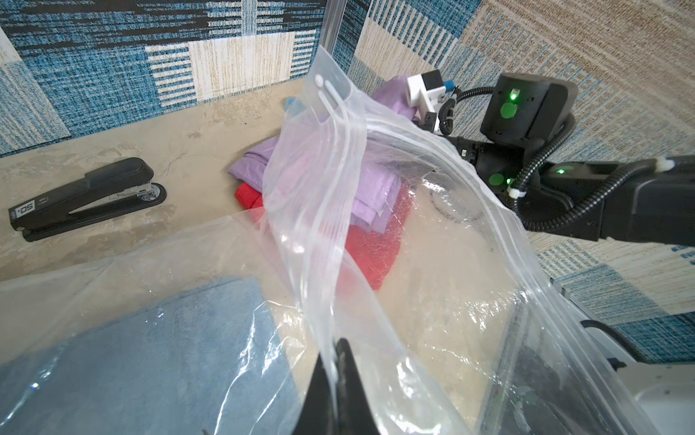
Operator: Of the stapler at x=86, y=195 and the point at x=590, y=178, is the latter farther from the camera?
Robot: No
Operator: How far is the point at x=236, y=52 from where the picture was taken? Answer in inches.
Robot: 20.1 in
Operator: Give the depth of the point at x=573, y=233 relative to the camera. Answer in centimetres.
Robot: 22.9 cm
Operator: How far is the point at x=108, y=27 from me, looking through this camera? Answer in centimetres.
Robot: 34.5 cm
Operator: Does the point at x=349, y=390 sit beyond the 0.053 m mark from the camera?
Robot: Yes
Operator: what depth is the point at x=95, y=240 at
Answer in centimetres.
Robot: 32.3 cm
